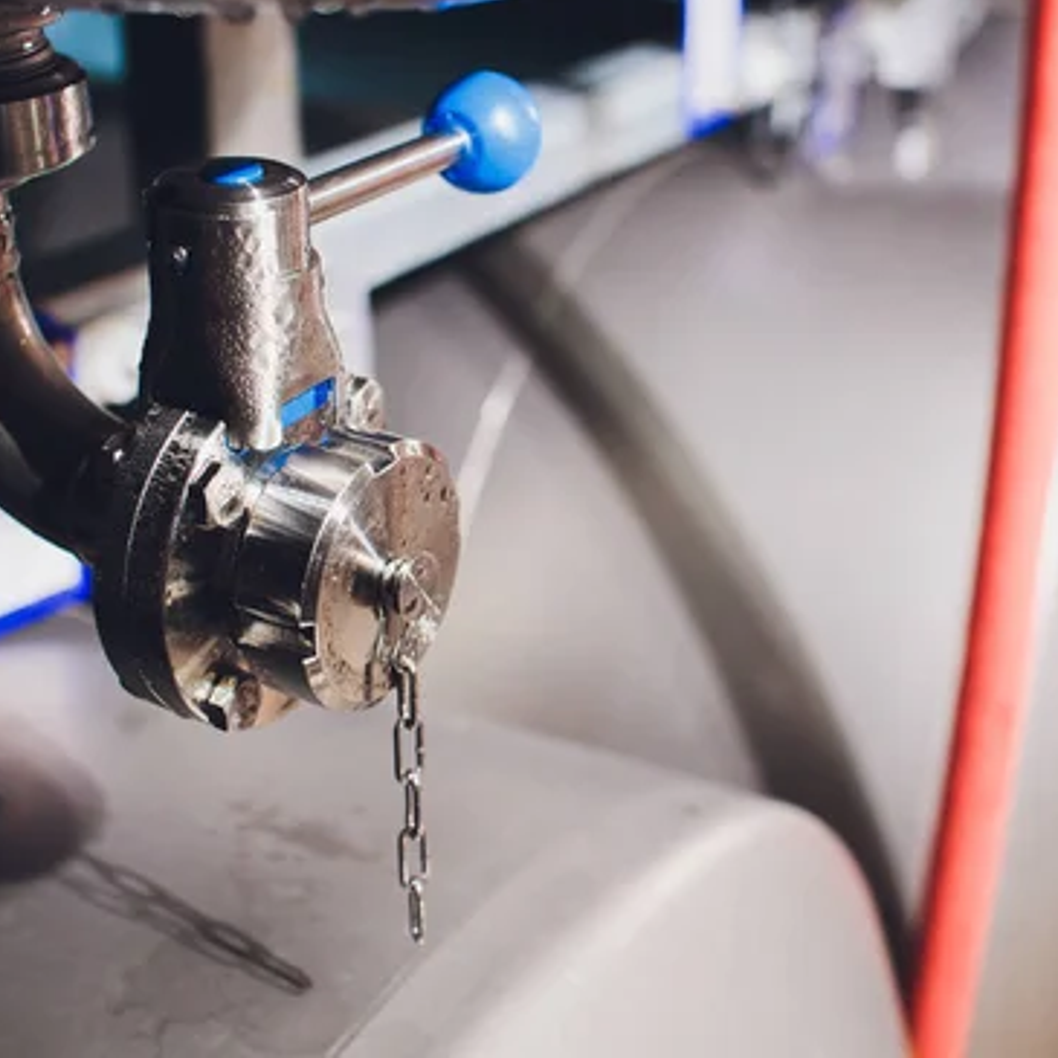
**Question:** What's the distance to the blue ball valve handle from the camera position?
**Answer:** ~24.7 inches

